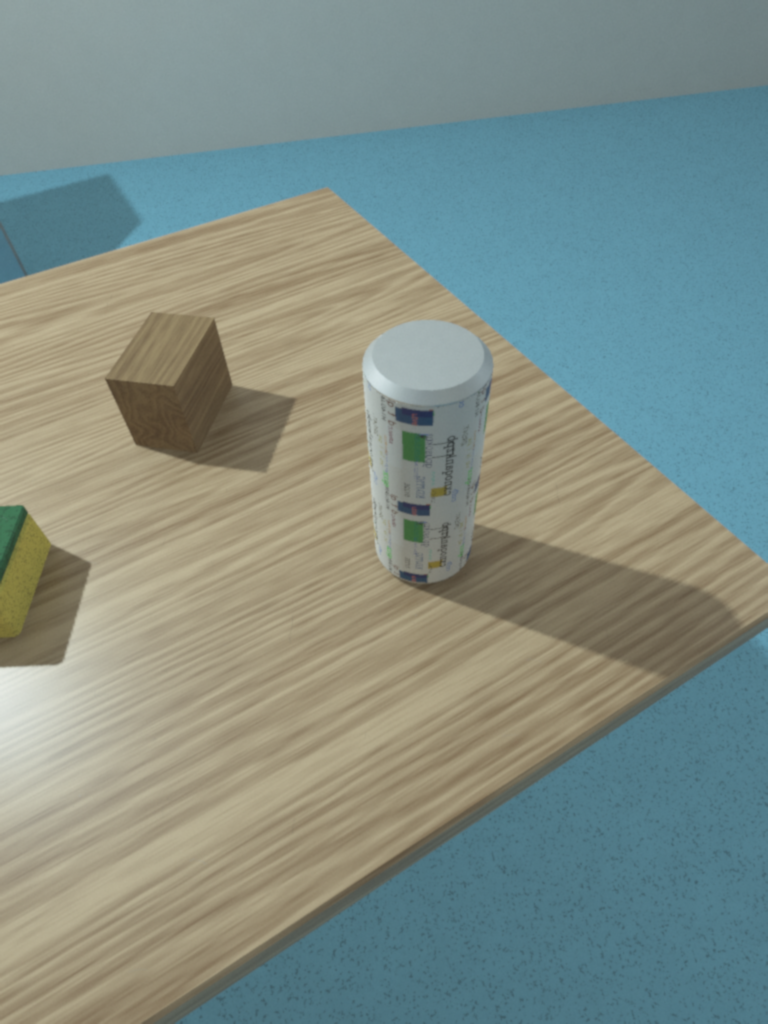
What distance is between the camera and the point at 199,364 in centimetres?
40.4

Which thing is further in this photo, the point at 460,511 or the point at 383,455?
the point at 460,511

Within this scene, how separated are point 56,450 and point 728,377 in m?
1.57

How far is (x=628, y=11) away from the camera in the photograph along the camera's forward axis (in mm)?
2379

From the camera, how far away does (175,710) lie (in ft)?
1.02

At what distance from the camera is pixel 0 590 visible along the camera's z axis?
0.32 metres

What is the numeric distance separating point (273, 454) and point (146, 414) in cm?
8.0

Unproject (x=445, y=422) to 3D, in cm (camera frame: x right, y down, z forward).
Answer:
(2.4, -3.5, 25.6)

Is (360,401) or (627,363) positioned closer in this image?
(360,401)

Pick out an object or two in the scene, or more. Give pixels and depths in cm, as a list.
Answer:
- can (425,444): 26.5 cm

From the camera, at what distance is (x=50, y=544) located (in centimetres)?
37.3

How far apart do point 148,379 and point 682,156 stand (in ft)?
8.37

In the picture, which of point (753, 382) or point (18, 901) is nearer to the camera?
point (18, 901)

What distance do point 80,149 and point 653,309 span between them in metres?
2.08

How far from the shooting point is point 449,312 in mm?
505

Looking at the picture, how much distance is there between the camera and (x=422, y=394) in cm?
24.8

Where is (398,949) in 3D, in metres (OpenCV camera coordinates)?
(0.019, 0.585, 0.870)

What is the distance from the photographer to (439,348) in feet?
0.86
